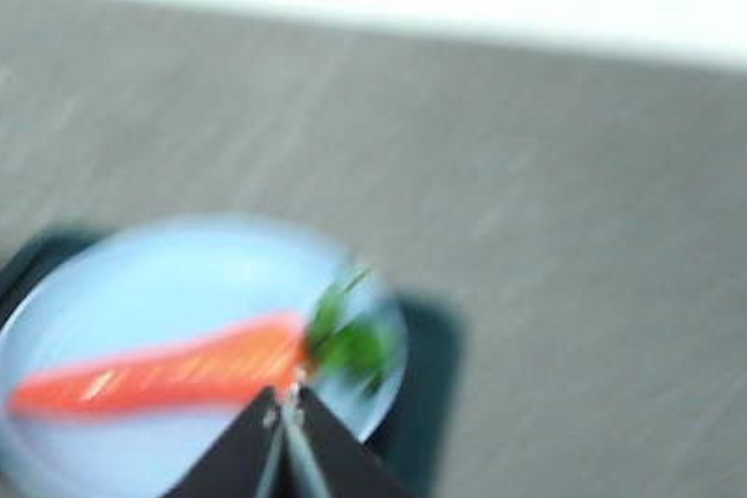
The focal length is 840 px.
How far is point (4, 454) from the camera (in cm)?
39.2
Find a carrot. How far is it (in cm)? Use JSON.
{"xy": [222, 368], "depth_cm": 39.2}
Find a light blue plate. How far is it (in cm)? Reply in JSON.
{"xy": [181, 277], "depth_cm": 47.4}
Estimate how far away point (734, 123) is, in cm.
63.3
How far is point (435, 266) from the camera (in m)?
0.507
